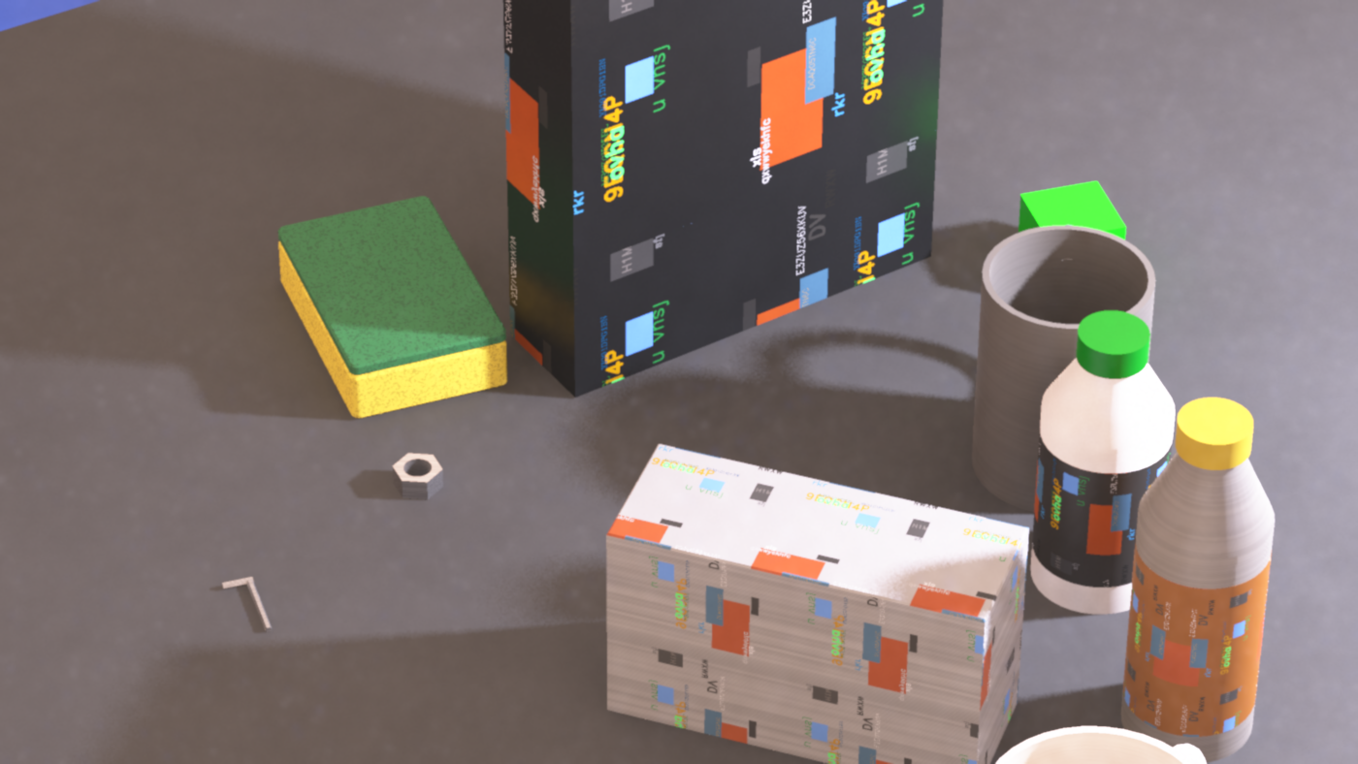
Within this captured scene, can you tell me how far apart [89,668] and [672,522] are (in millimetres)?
264

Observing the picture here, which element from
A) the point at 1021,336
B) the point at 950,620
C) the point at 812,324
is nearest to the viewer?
the point at 950,620

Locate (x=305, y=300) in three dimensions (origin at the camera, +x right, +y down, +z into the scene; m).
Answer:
(-0.171, -0.037, 2.156)

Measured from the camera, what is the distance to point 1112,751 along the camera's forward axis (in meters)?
1.79

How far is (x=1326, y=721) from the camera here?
1963mm

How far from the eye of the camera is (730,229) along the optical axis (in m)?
2.13

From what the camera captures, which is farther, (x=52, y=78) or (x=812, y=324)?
(x=52, y=78)

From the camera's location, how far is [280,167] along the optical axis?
2271 mm

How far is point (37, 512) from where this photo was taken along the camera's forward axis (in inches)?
81.34

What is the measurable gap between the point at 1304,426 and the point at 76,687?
562 mm

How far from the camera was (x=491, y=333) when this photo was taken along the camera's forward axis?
6.948ft

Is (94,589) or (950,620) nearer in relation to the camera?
(950,620)

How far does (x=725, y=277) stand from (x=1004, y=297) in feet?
0.47

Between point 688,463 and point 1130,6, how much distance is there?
0.55m

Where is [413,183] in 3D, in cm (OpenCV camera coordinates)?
(-12.7, -9.5, 226.1)

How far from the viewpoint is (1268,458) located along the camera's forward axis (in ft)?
6.89

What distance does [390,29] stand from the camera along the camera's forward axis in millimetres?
2365
